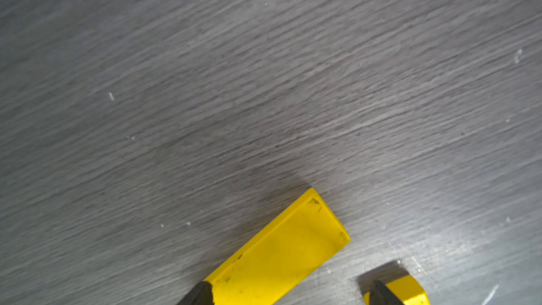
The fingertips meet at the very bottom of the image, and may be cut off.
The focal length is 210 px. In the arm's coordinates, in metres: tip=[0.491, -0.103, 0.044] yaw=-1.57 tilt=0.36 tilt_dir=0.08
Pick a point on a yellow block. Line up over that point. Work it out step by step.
Yellow block: pixel (272, 268)
Spot straight below the gripper: (285, 282)
Error right in the picture ≈ -0.006 m
Error up in the picture ≈ 0.007 m
Picture right, in the arm's axes = (cos(yaw), sin(yaw)) = (cos(-1.57), sin(-1.57)) = (0.001, -1.000)
Picture up, in the arm's axes = (-sin(yaw), cos(yaw)) = (1.000, 0.001)
Move = error right × picture right + error up × picture up = -0.006 × (0.001, -1.000) + 0.007 × (1.000, 0.001) = (0.007, 0.006) m
Goal = tip + move = (0.491, -0.103) + (0.007, 0.006) = (0.498, -0.097) m
Length of the move = √(0.007² + 0.006²) = 0.009 m
Lined up before the move (within 0.02 m)? 0.009 < 0.02, so yes
